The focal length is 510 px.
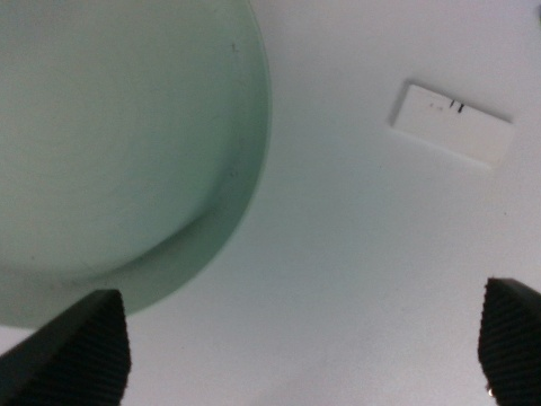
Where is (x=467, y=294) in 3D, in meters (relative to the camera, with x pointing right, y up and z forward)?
(0.103, -0.048, 0.264)

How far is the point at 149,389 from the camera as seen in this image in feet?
0.87

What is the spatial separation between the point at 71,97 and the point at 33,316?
103mm

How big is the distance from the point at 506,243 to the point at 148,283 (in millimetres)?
181

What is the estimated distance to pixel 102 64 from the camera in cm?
23.6

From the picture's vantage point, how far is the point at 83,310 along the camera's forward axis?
0.357 feet

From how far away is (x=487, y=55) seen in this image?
244 millimetres

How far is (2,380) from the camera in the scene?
8.4 centimetres

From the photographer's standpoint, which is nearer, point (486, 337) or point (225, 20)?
point (486, 337)

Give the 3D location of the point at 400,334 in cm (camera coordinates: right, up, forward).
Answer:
(6.8, -6.9, 26.6)

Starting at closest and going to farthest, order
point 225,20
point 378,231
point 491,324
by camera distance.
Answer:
point 491,324
point 225,20
point 378,231

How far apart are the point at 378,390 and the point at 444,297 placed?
61 mm

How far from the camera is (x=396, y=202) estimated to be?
0.25 m

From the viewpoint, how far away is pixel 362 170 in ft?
0.82

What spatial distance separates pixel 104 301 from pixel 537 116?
0.23m

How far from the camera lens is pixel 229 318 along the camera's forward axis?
0.857ft

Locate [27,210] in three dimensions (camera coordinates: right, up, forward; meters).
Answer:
(-0.114, -0.003, 0.245)

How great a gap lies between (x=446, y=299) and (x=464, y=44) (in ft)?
0.42

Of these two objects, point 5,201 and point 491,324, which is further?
point 5,201

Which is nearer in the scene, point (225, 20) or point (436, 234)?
point (225, 20)

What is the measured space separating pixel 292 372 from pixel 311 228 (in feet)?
0.25

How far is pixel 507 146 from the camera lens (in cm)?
25.1

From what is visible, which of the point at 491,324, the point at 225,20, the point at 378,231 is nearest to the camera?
the point at 491,324
